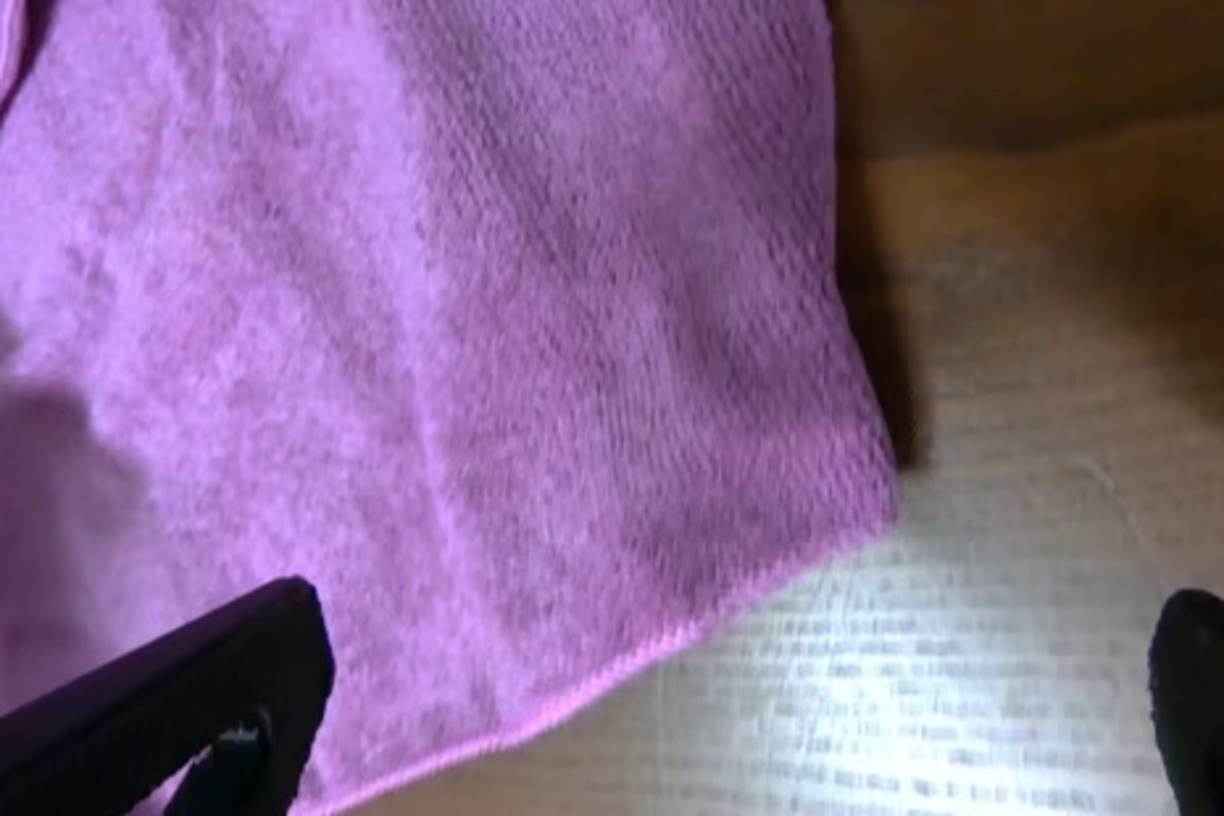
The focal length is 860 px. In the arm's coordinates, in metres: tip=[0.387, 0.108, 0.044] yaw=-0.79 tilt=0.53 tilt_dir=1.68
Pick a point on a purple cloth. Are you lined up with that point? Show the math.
Purple cloth: at (375, 317)
Going straight down, the gripper lands at: (852, 527)
Offset right in the picture ≈ -0.111 m
Offset up in the picture ≈ 0.028 m
Picture right, in the arm's axes = (cos(yaw), sin(yaw)) = (cos(-0.79), sin(-0.79)) = (0.704, -0.710)
Picture up, in the arm's axes = (-sin(yaw), cos(yaw)) = (0.710, 0.704)
Move = offset right * picture right + offset up * picture up = -0.111 * (0.704, -0.710) + 0.028 * (0.710, 0.704) = (-0.058, 0.099) m
New position = tip + move = (0.387, 0.108) + (-0.058, 0.099) = (0.329, 0.207) m
Length of the move = sqrt((-0.058)^2 + 0.099^2) = 0.115 m
Lined up (within 0.02 m)? 0.115 >= 0.02, so no
